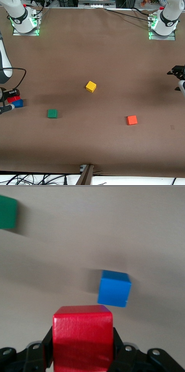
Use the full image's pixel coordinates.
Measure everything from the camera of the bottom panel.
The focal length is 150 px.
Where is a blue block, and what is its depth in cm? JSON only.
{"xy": [114, 288], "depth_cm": 24.8}
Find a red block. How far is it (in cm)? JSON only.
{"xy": [83, 335], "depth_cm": 12.5}
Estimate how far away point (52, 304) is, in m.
0.315
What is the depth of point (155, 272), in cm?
27.7
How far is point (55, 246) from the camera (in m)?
0.273
